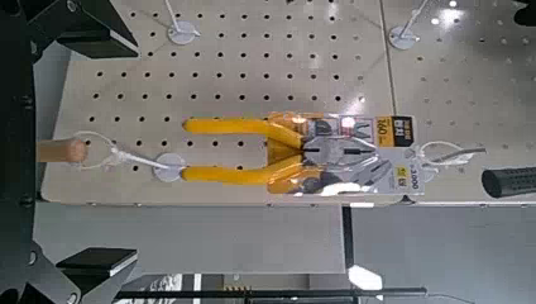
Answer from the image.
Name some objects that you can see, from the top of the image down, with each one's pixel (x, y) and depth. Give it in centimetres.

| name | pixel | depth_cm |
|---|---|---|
| metal pegboard hook | [182, 33] | 34.4 |
| metal pegboard hook | [400, 37] | 35.3 |
| wooden handle | [72, 150] | 21.0 |
| yellow handled pliers | [290, 166] | 22.0 |
| metal pegboard hook | [168, 167] | 30.1 |
| black tool handle | [501, 183] | 23.2 |

